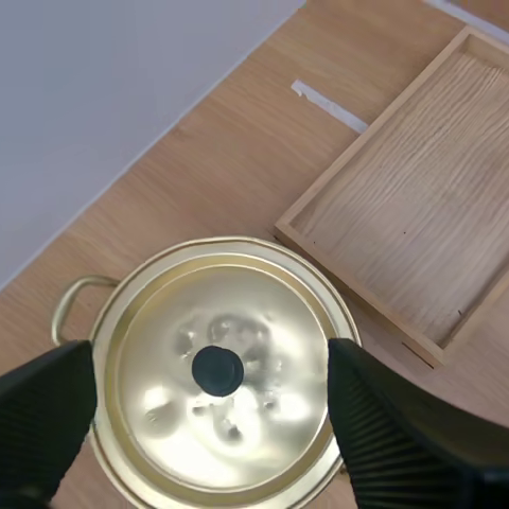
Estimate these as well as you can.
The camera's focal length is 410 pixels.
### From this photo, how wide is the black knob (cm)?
3.0

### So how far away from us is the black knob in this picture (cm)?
22.0

